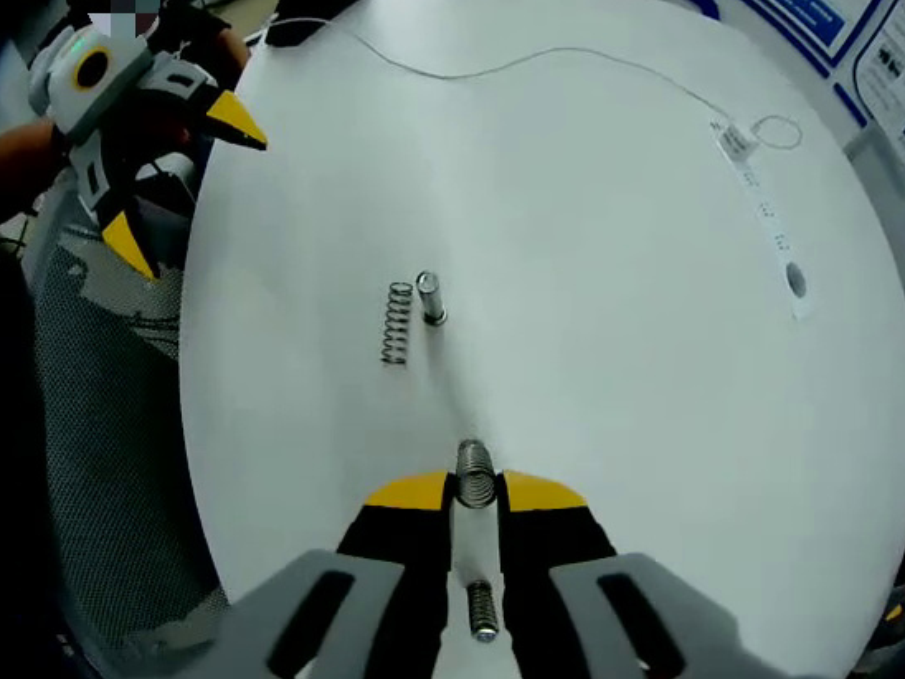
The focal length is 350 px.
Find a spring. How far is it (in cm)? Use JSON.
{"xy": [398, 298], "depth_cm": 22.9}
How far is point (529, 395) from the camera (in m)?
0.215
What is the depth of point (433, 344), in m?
0.222
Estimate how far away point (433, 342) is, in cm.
22.3
